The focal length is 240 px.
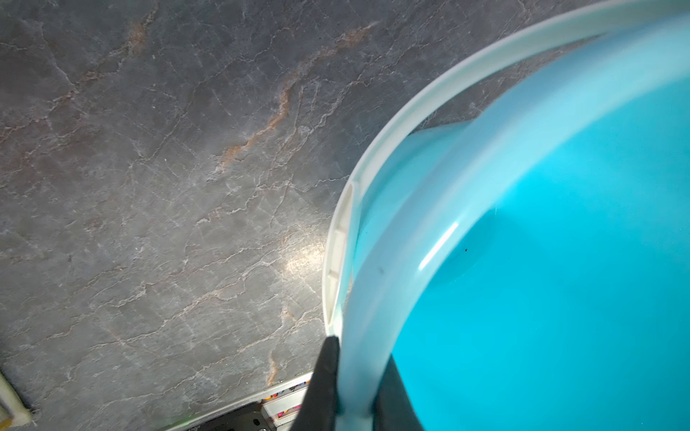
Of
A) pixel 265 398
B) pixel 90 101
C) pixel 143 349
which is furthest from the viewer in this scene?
pixel 265 398

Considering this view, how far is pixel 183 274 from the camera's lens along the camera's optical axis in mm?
239

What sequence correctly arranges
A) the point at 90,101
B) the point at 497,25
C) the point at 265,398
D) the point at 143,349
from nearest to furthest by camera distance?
1. the point at 90,101
2. the point at 497,25
3. the point at 143,349
4. the point at 265,398

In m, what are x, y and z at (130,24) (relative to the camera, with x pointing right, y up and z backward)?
(-0.162, 0.131, -0.181)

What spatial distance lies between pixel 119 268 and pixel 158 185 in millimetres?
90

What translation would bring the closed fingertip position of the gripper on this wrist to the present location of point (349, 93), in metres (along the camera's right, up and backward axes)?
(0.001, 0.149, -0.118)

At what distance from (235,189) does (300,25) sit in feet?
0.461

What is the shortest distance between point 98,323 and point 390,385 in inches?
12.55

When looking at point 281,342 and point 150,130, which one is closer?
point 150,130

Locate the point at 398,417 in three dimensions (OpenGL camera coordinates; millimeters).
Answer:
(13, -49, -61)

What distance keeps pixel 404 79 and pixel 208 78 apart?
0.164 meters

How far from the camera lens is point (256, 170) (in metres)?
0.221

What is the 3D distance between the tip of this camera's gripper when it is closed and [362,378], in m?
0.030

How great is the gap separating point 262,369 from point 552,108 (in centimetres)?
33.3

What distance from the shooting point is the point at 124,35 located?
18.2 cm

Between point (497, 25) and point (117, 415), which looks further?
point (117, 415)

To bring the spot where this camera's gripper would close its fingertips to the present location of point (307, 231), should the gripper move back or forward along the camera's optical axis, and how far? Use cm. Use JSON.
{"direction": "forward", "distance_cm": 14.8}

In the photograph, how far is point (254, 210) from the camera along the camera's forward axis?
0.231 meters

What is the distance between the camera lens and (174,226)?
225 mm

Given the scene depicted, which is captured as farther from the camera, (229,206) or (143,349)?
(143,349)

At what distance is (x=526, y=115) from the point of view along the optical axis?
0.174 ft

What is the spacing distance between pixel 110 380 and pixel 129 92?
28.2 cm

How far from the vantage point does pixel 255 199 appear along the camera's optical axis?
0.228 metres

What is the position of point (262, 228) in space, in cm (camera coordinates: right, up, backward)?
(-8.4, -1.5, -23.6)

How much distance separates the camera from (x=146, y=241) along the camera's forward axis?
226 millimetres

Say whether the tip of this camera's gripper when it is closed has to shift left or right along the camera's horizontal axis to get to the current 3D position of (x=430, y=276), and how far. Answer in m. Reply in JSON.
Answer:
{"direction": "right", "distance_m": 0.021}

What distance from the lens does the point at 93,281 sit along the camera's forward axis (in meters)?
0.230
